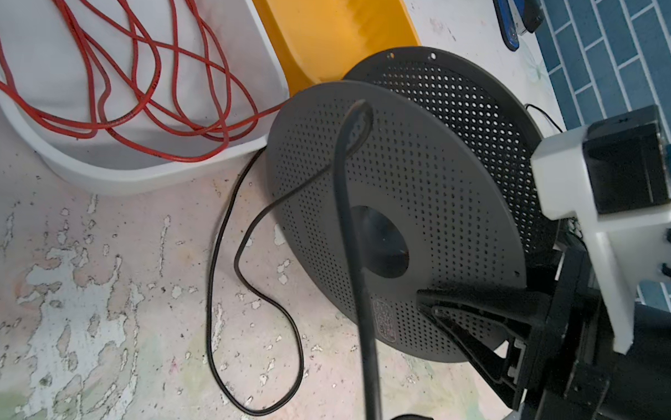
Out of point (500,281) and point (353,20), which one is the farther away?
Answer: point (353,20)
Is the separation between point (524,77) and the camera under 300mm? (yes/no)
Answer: No.
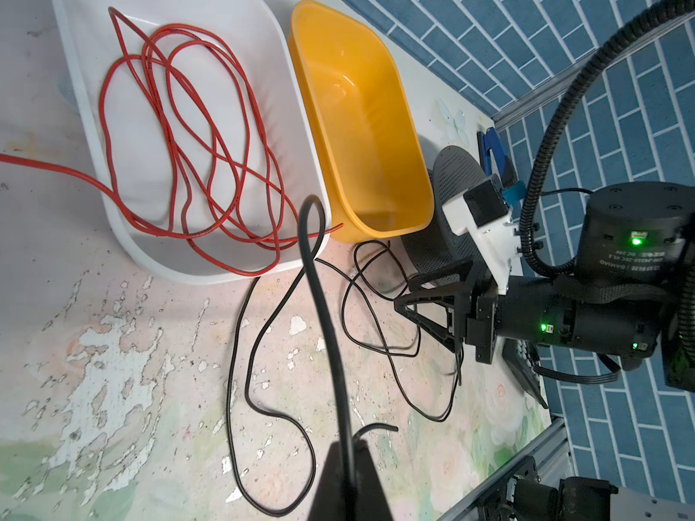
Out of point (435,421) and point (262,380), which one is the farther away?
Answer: point (435,421)
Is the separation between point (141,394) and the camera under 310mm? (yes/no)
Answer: Yes.
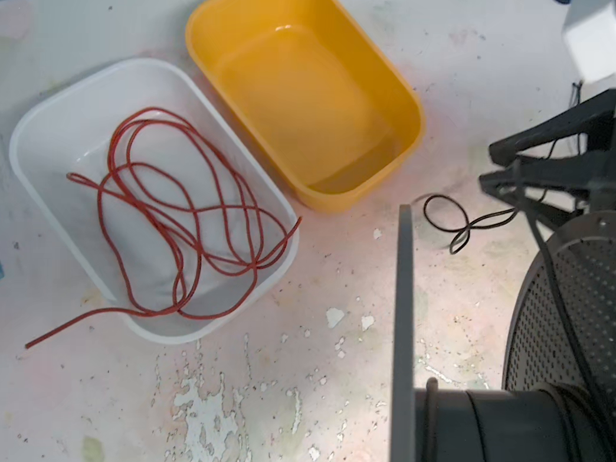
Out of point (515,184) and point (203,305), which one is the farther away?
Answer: point (203,305)
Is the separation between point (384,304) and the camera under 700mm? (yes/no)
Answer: Yes.
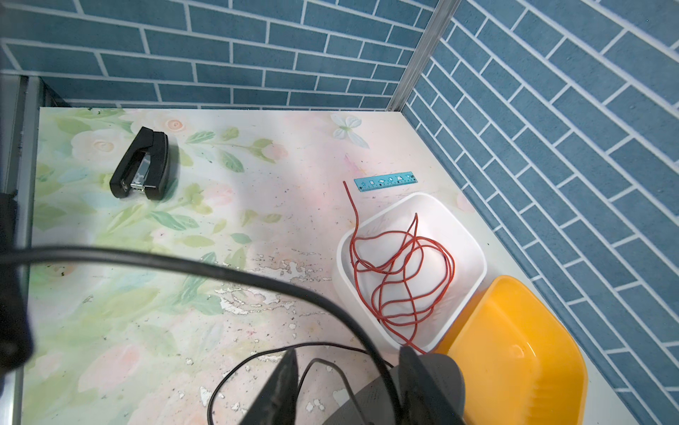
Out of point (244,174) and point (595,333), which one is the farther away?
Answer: point (595,333)
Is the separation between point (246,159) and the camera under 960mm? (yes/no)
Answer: Yes.
